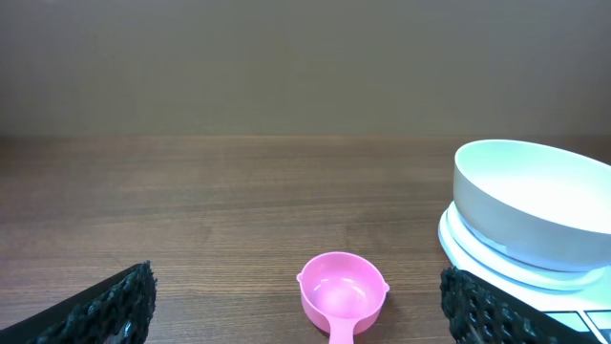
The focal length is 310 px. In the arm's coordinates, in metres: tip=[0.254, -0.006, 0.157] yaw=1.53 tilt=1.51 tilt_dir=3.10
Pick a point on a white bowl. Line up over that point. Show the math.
White bowl: at (533, 189)
Spot straight below the gripper: below the picture
Offset right in the picture ≈ 0.269 m
Offset up in the picture ≈ 0.241 m
Picture right, in the arm's axes = (cos(yaw), sin(yaw)) = (cos(1.53), sin(1.53)) = (0.041, 0.999)
Picture up, in the arm's axes = (-sin(yaw), cos(yaw)) = (-0.999, 0.041)
Move = offset right * picture right + offset up * picture up = 0.269 * (0.041, 0.999) + 0.241 * (-0.999, 0.041) = (-0.230, 0.279) m
New position = tip + move = (0.254, -0.006) + (-0.230, 0.279) = (0.024, 0.273) m
Length of the move = sqrt((-0.230)^2 + 0.279^2) = 0.362 m
Lined up already (within 0.02 m)? 0.362 >= 0.02, so no
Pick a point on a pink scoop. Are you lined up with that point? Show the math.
Pink scoop: at (345, 287)
Spot straight below the gripper: below the picture
Offset right in the picture ≈ 0.039 m
Offset up in the picture ≈ 0.134 m
Picture right, in the arm's axes = (cos(yaw), sin(yaw)) = (cos(1.53), sin(1.53)) = (0.041, 0.999)
Picture up, in the arm's axes = (-sin(yaw), cos(yaw)) = (-0.999, 0.041)
Move = offset right * picture right + offset up * picture up = 0.039 * (0.041, 0.999) + 0.134 * (-0.999, 0.041) = (-0.132, 0.044) m
New position = tip + move = (0.254, -0.006) + (-0.132, 0.044) = (0.122, 0.038) m
Length of the move = sqrt((-0.132)^2 + 0.044^2) = 0.139 m
Lined up (within 0.02 m)? 0.139 >= 0.02, so no
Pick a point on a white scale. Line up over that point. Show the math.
White scale: at (569, 295)
Spot straight below the gripper: below the picture
Offset right in the picture ≈ 0.232 m
Offset up in the picture ≈ 0.116 m
Picture right, in the arm's axes = (cos(yaw), sin(yaw)) = (cos(1.53), sin(1.53)) = (0.041, 0.999)
Picture up, in the arm's axes = (-sin(yaw), cos(yaw)) = (-0.999, 0.041)
Move = offset right * picture right + offset up * picture up = 0.232 * (0.041, 0.999) + 0.116 * (-0.999, 0.041) = (-0.106, 0.237) m
New position = tip + move = (0.254, -0.006) + (-0.106, 0.237) = (0.148, 0.231) m
Length of the move = sqrt((-0.106)^2 + 0.237^2) = 0.260 m
Lined up already (within 0.02 m)? 0.260 >= 0.02, so no
